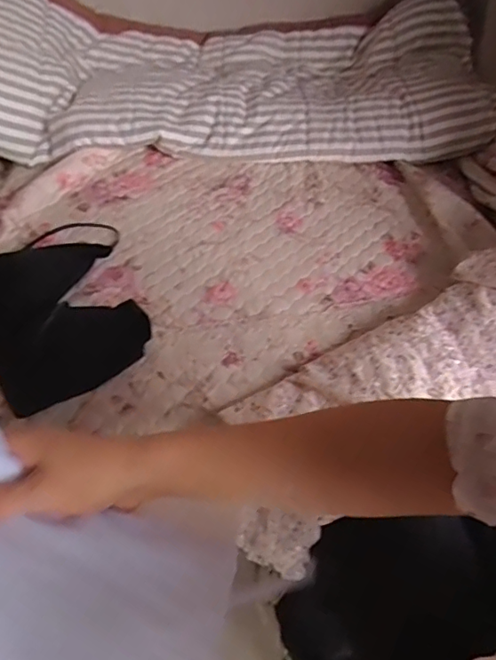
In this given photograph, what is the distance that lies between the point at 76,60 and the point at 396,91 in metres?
0.518

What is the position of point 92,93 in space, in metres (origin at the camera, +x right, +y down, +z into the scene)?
(-0.244, -0.370, 0.856)

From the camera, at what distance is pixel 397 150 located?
2.762ft

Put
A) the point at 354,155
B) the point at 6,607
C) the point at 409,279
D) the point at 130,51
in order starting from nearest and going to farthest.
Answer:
the point at 6,607
the point at 409,279
the point at 354,155
the point at 130,51

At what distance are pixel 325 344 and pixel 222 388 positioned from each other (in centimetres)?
13.5

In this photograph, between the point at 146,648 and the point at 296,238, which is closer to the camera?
the point at 146,648

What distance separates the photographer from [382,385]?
1.794 feet

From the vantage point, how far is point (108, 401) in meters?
0.587

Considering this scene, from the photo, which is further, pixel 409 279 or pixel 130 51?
pixel 130 51

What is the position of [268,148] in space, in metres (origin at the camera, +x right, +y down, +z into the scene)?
(0.033, -0.280, 0.838)

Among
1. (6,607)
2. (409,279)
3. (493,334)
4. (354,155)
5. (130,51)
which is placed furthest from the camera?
(130,51)

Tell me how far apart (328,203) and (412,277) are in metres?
0.184

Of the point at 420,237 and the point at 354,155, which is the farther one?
the point at 354,155

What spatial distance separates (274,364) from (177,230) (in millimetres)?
265

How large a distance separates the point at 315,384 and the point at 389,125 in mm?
487

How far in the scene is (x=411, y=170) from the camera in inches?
32.74

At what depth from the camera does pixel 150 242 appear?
0.727 meters

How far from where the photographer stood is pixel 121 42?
0.952 metres

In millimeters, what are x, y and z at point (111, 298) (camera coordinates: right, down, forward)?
(-170, -38, 662)

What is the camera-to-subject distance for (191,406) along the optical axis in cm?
58.3

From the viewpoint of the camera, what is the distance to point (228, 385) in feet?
1.958

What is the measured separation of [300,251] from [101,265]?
265 millimetres

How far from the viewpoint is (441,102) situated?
2.747 feet
